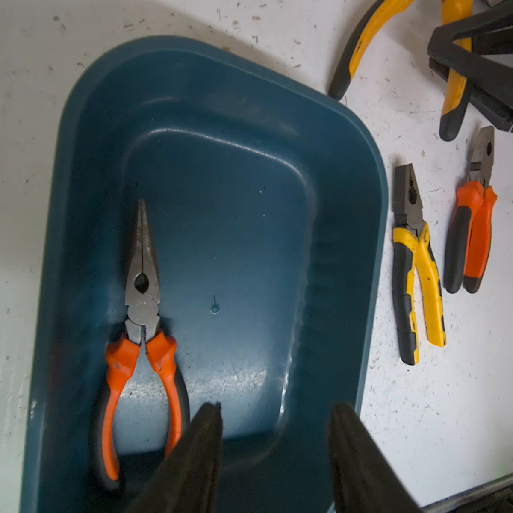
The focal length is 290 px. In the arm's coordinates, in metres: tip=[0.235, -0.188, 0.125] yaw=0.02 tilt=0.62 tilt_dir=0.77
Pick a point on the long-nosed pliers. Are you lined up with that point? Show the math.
Long-nosed pliers: at (142, 309)
Where the gripper would land, going straight down: (200, 325)
Gap right in the image ≈ -0.036 m
Gap up in the image ≈ 0.017 m
Image right, in the arm's axes = (cos(yaw), sin(yaw)) = (cos(0.02), sin(0.02)) = (1.000, 0.020)
Image up, in the arm's axes = (-sin(yaw), cos(yaw)) = (-0.020, 1.000)
Move = gap right × image right + gap up × image up = -0.036 × (1.000, 0.020) + 0.017 × (-0.020, 1.000) = (-0.036, 0.016) m
Goal = tip + move = (0.235, -0.188) + (-0.036, 0.016) = (0.199, -0.172) m
Distance to move = √((-0.036)² + 0.016²) = 0.039 m
Lined up (within 0.02 m)? 0.039 ≥ 0.02, so no
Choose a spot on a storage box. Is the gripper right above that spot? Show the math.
Storage box: at (206, 133)
Where the gripper would land, going straight down: (200, 325)
Gap right in the image ≈ 0.005 m
Gap up in the image ≈ 0.117 m
Image right, in the arm's axes = (cos(yaw), sin(yaw)) = (cos(0.02), sin(0.02)) = (1.000, 0.020)
Image up, in the arm's axes = (-sin(yaw), cos(yaw)) = (-0.020, 1.000)
Move = gap right × image right + gap up × image up = 0.005 × (1.000, 0.020) + 0.117 × (-0.020, 1.000) = (0.003, 0.117) m
Goal = tip + move = (0.235, -0.188) + (0.003, 0.117) = (0.238, -0.071) m
Distance to move = √(0.003² + 0.117²) = 0.117 m
Lined up (within 0.02 m)? 0.117 ≥ 0.02, so no
